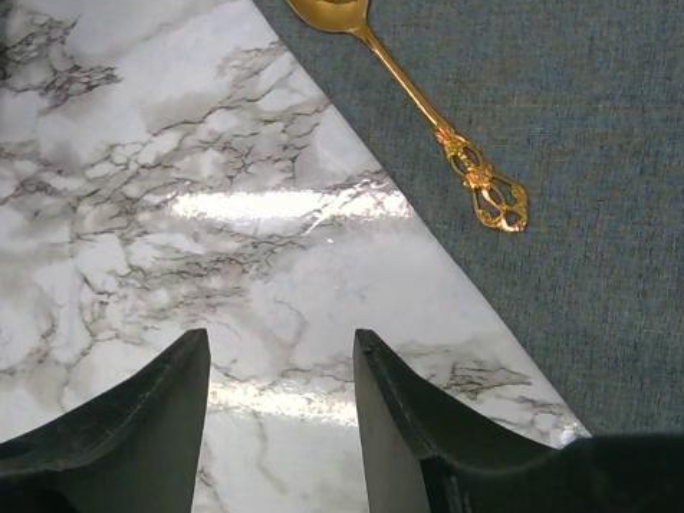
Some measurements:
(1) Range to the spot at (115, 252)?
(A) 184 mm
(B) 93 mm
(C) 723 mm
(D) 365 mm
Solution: (D)
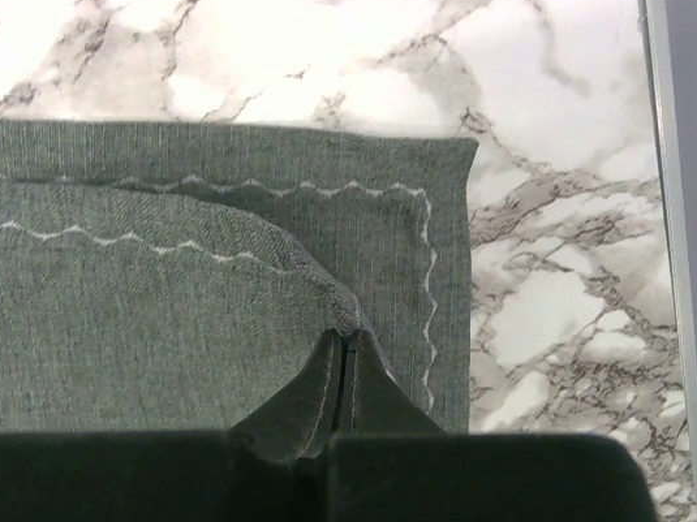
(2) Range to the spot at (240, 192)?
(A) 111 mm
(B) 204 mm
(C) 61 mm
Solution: (B)
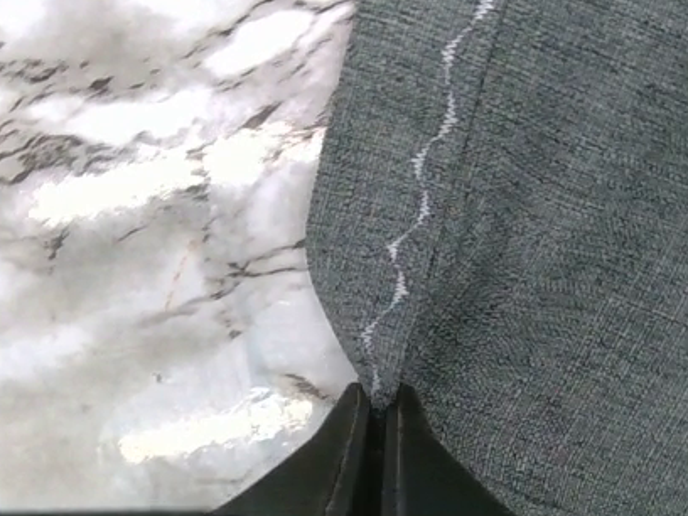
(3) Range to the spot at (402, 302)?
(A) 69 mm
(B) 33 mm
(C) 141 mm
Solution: (C)
